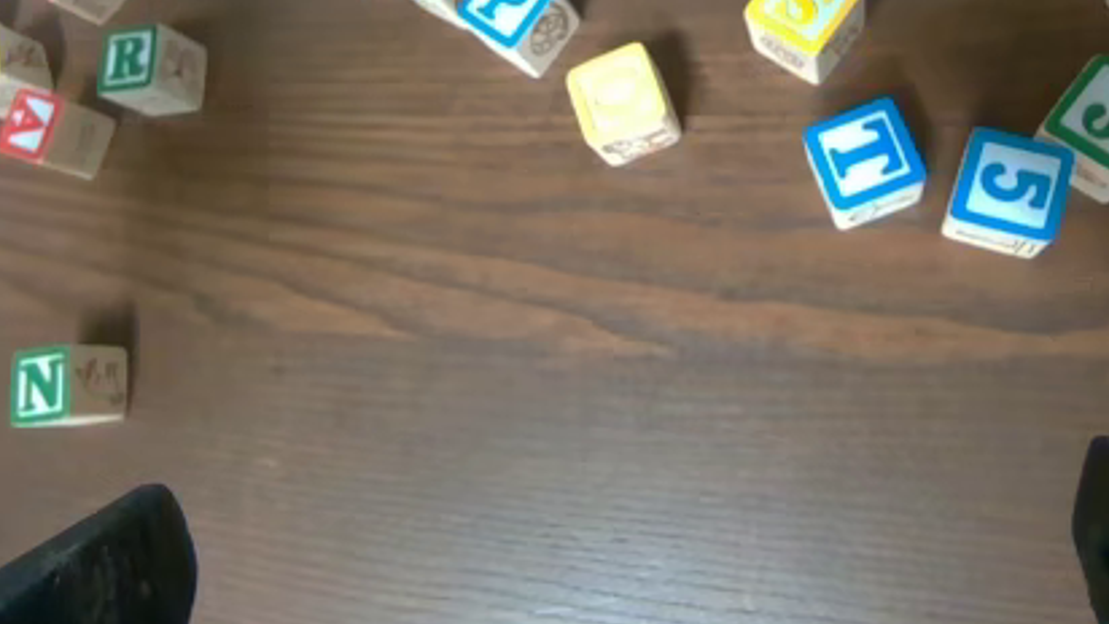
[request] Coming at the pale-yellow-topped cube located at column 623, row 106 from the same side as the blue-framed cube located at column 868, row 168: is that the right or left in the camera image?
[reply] right
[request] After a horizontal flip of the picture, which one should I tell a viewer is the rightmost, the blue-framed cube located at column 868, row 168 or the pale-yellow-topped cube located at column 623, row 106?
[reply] the pale-yellow-topped cube
